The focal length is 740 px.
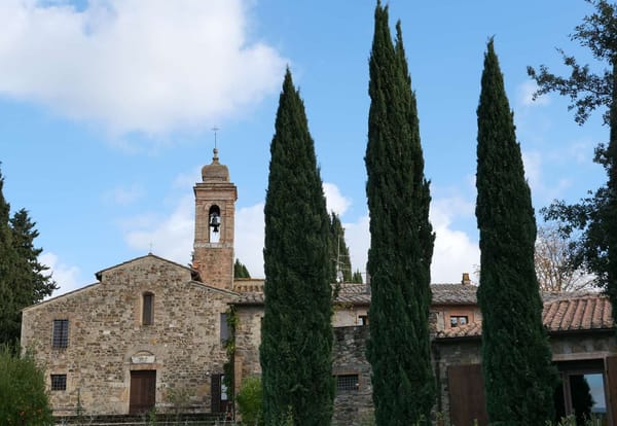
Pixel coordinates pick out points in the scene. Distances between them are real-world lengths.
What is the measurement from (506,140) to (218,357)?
1506 cm

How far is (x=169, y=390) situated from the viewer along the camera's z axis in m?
25.9

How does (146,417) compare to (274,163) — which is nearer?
(274,163)

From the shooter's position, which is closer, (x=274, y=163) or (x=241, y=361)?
(x=274, y=163)

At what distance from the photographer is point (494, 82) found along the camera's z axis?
1498 cm

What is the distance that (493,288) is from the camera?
13812 millimetres

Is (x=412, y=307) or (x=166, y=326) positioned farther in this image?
(x=166, y=326)

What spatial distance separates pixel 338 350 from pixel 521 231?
681 cm

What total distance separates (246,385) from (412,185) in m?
8.92

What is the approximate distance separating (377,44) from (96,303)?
1548 centimetres

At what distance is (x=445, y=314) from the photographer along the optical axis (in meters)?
24.3

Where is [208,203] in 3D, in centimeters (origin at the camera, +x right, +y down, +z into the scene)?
(-434, -42, 3209)

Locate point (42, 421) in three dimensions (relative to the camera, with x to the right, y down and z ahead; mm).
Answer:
(-5256, 4117, 14672)

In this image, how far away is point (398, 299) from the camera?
14195 millimetres

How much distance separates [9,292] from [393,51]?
62.9 ft

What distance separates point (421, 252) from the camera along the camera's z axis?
14742mm

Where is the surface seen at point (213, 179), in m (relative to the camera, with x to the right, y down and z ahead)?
(-4.23, -1.48, 32.97)

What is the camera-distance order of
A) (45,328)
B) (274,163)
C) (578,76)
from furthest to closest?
(45,328)
(274,163)
(578,76)

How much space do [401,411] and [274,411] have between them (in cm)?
240

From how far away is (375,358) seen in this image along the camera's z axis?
14.2 metres

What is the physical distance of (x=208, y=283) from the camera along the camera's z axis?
31719mm

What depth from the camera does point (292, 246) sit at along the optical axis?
15.0 metres

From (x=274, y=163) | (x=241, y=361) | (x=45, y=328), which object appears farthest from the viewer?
(x=45, y=328)
